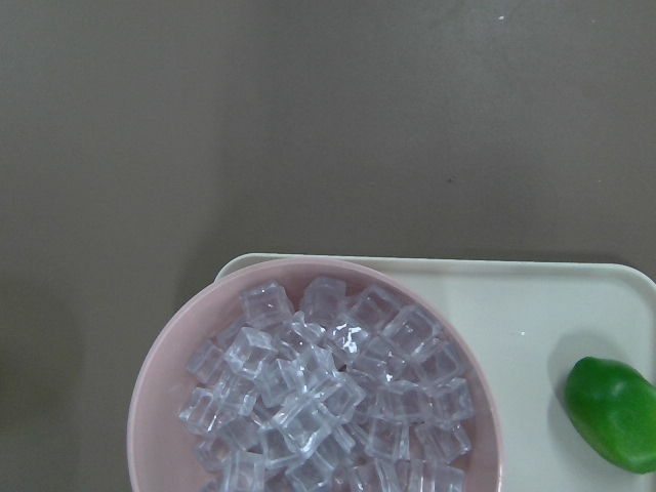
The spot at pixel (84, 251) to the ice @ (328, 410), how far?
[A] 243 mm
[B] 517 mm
A
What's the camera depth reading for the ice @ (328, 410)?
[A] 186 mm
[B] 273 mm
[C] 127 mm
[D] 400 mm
B
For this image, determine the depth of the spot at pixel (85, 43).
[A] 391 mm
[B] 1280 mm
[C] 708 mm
A
